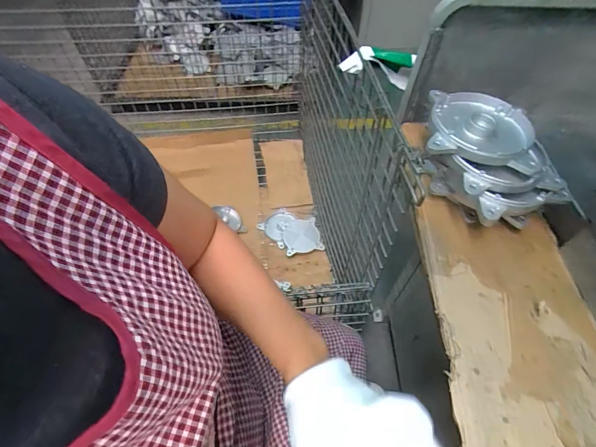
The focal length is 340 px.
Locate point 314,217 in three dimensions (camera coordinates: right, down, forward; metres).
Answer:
(0.065, -0.023, 1.312)

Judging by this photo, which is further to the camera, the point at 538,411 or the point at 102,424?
the point at 538,411

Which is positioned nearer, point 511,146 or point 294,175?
point 511,146

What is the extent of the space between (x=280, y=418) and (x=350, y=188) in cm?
59.0

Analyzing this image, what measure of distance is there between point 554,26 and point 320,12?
0.50 meters

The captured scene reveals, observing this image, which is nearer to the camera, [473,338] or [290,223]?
[473,338]

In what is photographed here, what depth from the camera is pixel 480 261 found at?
47.7 centimetres

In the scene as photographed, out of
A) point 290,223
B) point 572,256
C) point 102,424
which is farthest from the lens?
point 290,223

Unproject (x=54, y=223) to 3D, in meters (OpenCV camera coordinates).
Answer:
(-0.132, 0.000, 0.182)

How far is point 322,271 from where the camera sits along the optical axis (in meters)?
1.20

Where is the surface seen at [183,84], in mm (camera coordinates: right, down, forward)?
(-486, -588, 1421)

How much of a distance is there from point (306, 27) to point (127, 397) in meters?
1.19

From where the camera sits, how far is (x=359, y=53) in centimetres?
66.2

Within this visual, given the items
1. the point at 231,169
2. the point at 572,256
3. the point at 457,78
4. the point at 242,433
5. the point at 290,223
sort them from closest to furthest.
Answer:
the point at 242,433 → the point at 572,256 → the point at 457,78 → the point at 290,223 → the point at 231,169

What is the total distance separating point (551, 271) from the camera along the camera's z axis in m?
0.47

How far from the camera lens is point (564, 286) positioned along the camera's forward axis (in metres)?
0.46

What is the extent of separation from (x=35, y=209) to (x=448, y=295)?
1.466 ft

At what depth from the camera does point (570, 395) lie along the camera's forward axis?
0.38m

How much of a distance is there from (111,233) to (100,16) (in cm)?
136.3

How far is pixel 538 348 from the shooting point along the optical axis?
16.21 inches

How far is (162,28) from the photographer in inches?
58.36

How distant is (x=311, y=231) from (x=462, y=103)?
809 mm

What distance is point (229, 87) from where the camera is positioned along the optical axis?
1448 mm
